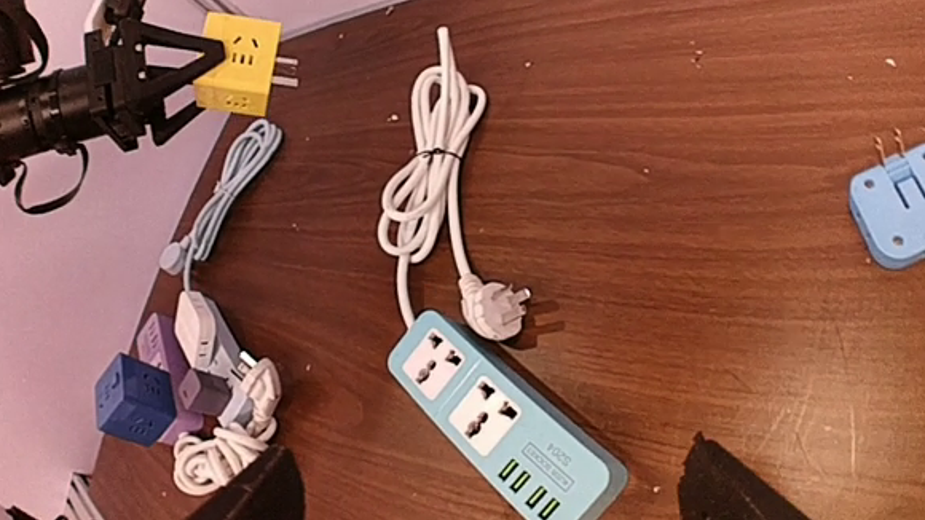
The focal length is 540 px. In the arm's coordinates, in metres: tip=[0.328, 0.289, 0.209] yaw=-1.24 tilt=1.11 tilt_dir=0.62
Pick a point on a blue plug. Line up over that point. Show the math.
Blue plug: pixel (909, 206)
Spot straight below the gripper: (689, 493)
Gap right in the picture: about 0.149 m
Gap up in the picture: about 0.110 m
Picture right, in the arm's axes = (cos(yaw), sin(yaw)) = (cos(-1.24), sin(-1.24)) = (0.325, -0.946)
Picture up, in the arm's axes = (-sin(yaw), cos(yaw)) = (0.946, 0.325)
Move = gap right * picture right + gap up * picture up = 0.149 * (0.325, -0.946) + 0.110 * (0.946, 0.325) = (0.152, -0.105) m
New position = tip + move = (0.328, 0.289) + (0.152, -0.105) = (0.480, 0.184) m
Distance to move = sqrt(0.152^2 + (-0.105)^2) = 0.185 m
Lined up before the move (within 0.02 m)? 0.185 >= 0.02, so no
